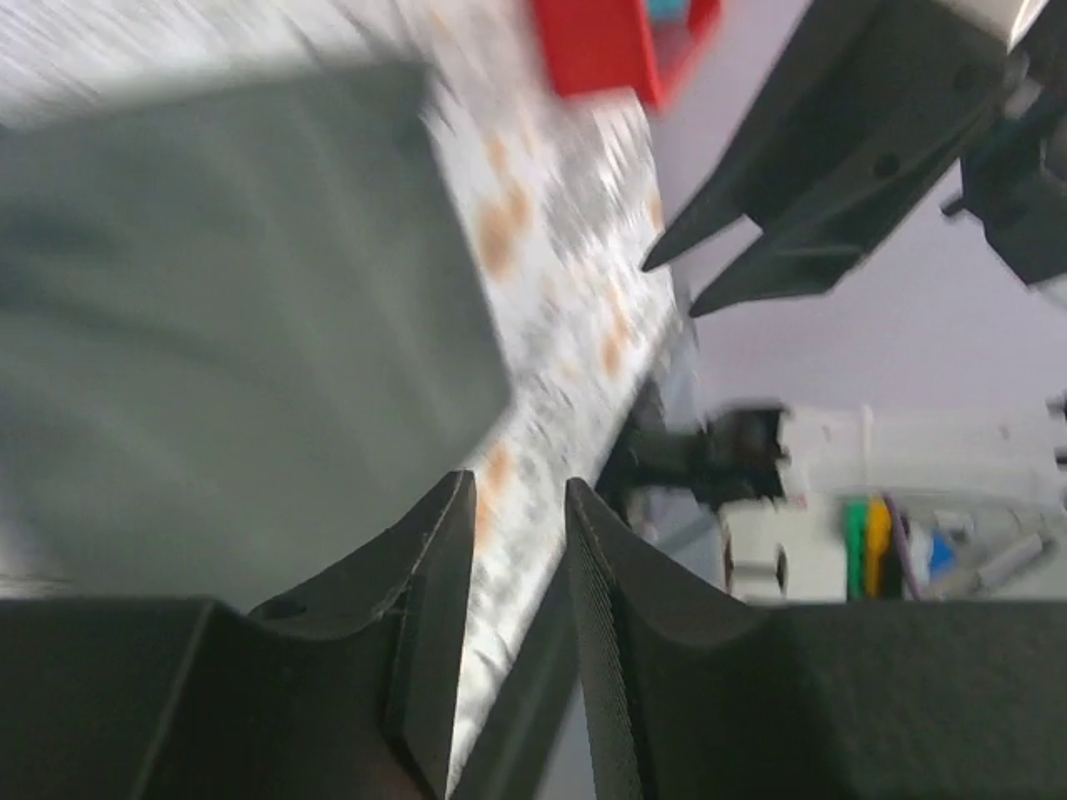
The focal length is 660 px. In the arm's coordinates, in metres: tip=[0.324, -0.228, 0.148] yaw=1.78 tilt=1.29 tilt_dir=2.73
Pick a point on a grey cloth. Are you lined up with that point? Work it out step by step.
Grey cloth: at (250, 354)
Spot straight below the gripper: (140, 463)
Gap right in the picture ≈ 0.042 m
Gap up in the picture ≈ 0.039 m
Picture right, in the arm's axes = (cos(yaw), sin(yaw)) = (cos(1.78), sin(1.78)) = (-0.208, 0.978)
Picture up, in the arm's axes = (-sin(yaw), cos(yaw)) = (-0.978, -0.208)
Move = gap right × picture right + gap up × picture up = 0.042 × (-0.208, 0.978) + 0.039 × (-0.978, -0.208) = (-0.047, 0.033) m
Target = tip + move = (0.324, -0.228) + (-0.047, 0.033) = (0.277, -0.195) m
Length of the move = √((-0.047)² + 0.033²) = 0.057 m
Lined up (within 0.02 m)? 0.057 ≥ 0.02, so no
